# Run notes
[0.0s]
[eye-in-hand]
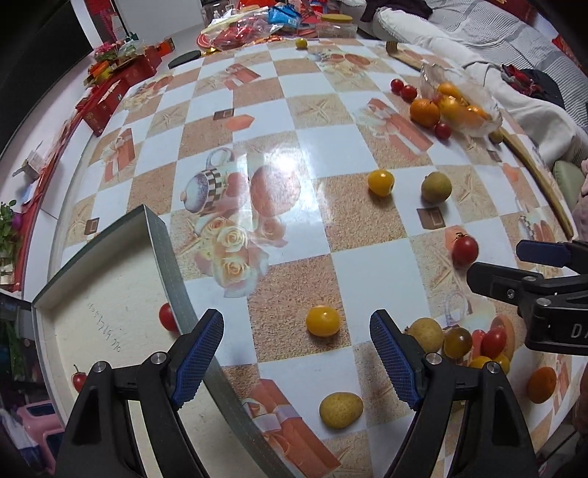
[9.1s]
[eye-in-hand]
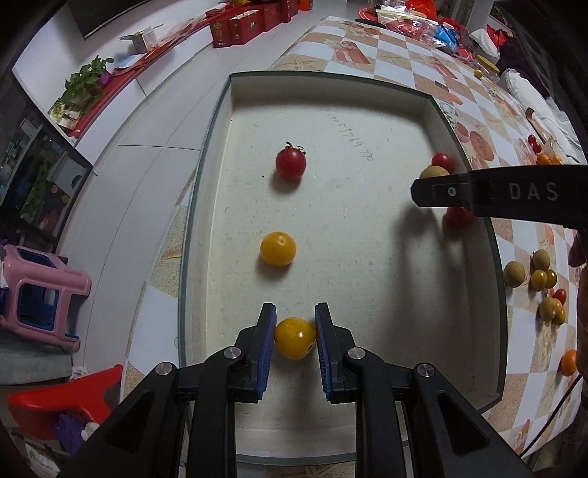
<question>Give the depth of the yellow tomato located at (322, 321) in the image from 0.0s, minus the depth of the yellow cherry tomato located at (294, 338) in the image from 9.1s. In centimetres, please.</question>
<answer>2.2 centimetres</answer>
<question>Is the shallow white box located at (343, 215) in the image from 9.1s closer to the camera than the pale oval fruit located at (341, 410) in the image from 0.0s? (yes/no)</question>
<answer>No</answer>
